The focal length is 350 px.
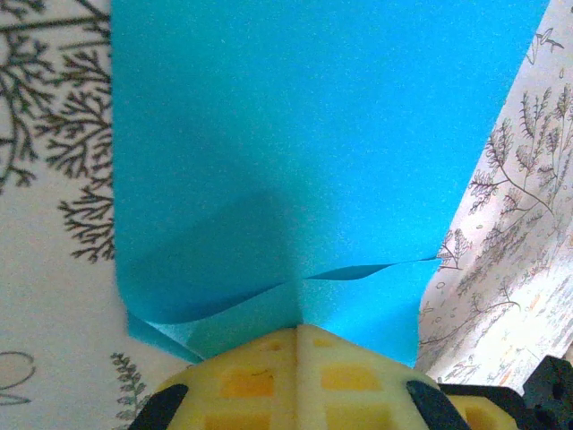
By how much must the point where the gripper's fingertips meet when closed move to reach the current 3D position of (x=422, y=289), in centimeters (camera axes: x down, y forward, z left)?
(-0.8, 2.9, -4.5)

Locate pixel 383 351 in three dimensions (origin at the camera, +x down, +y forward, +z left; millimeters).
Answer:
(48, 124, -33)

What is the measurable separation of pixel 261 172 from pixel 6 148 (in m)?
0.037

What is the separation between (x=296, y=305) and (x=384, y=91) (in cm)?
5.3

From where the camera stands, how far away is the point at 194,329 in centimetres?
7.1

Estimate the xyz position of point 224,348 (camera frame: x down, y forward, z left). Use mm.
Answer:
(30, 78, 15)

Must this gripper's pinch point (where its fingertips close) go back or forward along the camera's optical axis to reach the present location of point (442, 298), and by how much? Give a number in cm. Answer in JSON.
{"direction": "forward", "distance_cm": 5.2}

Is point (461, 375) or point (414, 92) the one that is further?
point (461, 375)

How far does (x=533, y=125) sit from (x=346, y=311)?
9.9cm

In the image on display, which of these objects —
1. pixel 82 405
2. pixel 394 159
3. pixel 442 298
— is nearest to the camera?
pixel 82 405

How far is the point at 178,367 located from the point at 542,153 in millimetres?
158

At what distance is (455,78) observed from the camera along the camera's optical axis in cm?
8.5

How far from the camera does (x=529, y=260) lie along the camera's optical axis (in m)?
0.200

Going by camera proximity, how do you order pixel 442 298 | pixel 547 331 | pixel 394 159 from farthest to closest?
pixel 547 331 → pixel 442 298 → pixel 394 159

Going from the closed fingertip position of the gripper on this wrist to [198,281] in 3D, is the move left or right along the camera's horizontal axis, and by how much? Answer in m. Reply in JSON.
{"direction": "left", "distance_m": 0.019}

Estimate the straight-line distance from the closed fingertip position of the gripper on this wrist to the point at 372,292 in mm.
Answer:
27

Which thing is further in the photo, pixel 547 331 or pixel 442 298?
pixel 547 331

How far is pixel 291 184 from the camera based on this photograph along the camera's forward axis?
70 millimetres

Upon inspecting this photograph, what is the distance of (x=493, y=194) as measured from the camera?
132 mm

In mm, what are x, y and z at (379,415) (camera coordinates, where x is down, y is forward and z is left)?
(34, 59, -15)

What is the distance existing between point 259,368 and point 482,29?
9.3 centimetres

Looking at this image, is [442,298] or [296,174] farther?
[442,298]

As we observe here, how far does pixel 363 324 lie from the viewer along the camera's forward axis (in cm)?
10.9

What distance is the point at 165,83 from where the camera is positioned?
0.164ft

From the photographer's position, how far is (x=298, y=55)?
60 millimetres

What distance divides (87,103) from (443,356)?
0.633 feet

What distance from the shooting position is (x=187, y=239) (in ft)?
0.204
